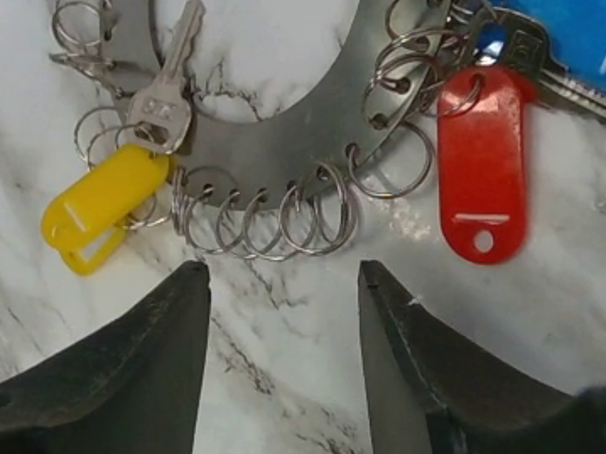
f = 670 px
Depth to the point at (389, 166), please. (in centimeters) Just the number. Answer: 18.3
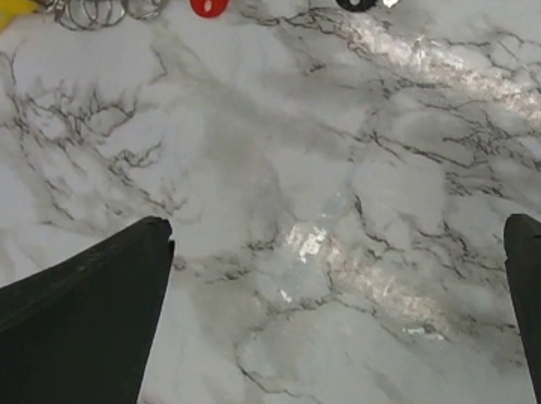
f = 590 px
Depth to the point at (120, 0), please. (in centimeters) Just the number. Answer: 31.1
